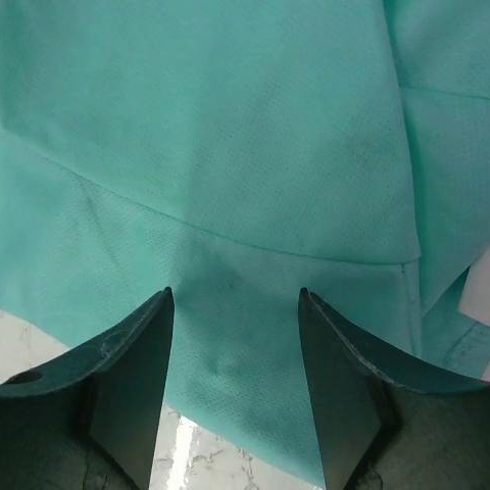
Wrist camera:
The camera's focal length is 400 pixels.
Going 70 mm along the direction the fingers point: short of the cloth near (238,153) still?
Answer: No
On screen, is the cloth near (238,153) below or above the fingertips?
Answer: Above
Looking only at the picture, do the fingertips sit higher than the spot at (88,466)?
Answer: Yes
